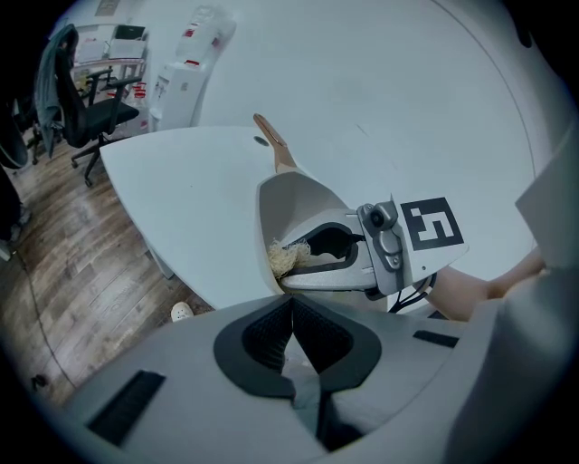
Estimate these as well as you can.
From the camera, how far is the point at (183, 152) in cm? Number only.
24.0

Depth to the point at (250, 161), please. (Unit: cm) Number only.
37.1

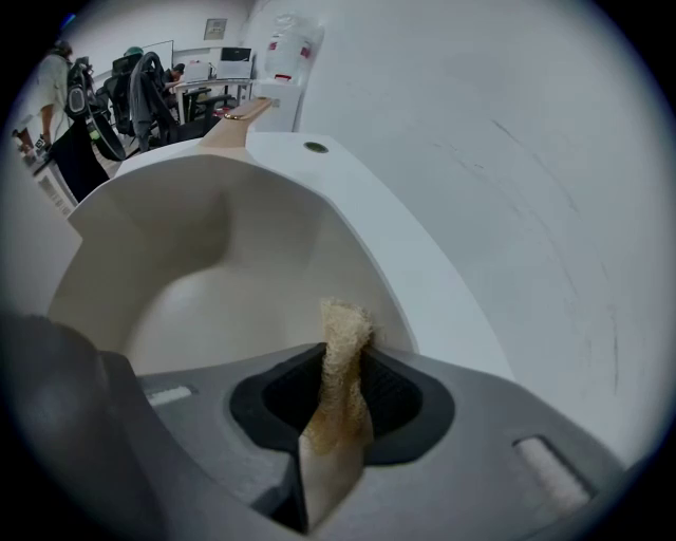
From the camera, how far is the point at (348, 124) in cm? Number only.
63.9

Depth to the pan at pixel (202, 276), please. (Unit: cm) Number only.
13.7

